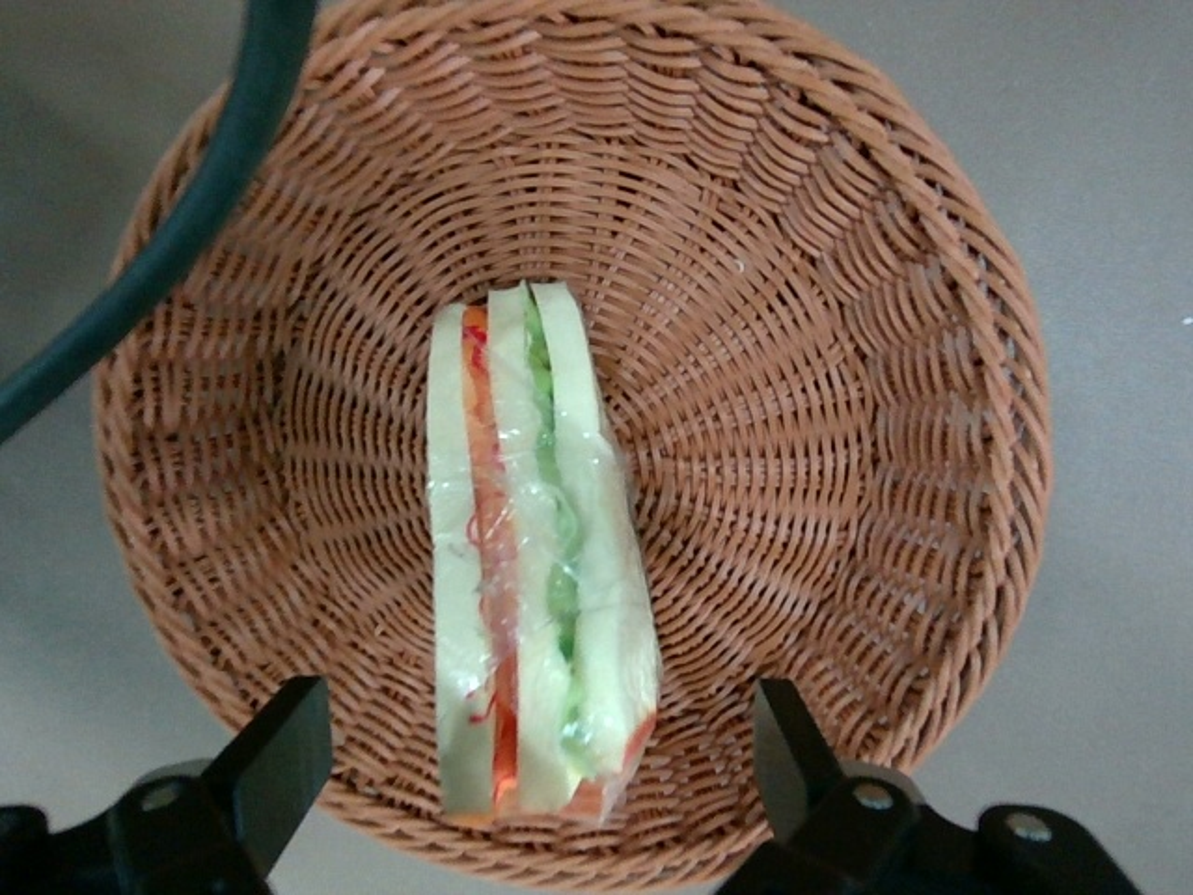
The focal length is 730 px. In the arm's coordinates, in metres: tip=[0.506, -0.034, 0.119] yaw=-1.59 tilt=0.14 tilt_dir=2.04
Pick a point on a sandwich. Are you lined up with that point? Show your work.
Sandwich: pixel (532, 588)
Where the gripper would land: (552, 675)
Offset right in the image ≈ -0.007 m
Offset up in the image ≈ 0.016 m
Image right, in the arm's axes = (cos(yaw), sin(yaw)) = (cos(-1.59), sin(-1.59)) = (-0.019, -1.000)
Image up, in the arm's axes = (-sin(yaw), cos(yaw)) = (1.000, -0.019)
Move = offset right · image right + offset up · image up = -0.007 · (-0.019, -1.000) + 0.016 · (1.000, -0.019) = (0.016, 0.007) m
Target = tip + move = (0.506, -0.034) + (0.016, 0.007) = (0.522, -0.027) m
Length of the move = √(0.016² + 0.007²) = 0.017 m
Lined up (within 0.02 m)? 0.017 < 0.02, so yes
